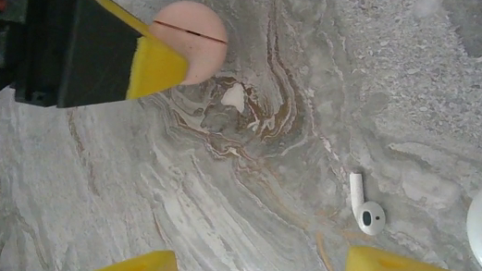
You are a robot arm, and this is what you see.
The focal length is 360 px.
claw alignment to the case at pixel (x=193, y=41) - left 1.5 inches; up 1.1 inches
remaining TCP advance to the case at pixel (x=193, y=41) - 5.7 inches
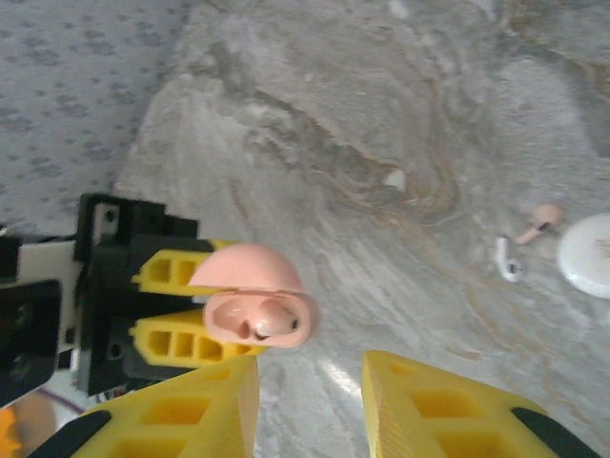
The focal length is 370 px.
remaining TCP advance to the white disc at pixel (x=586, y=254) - 4.6 inches
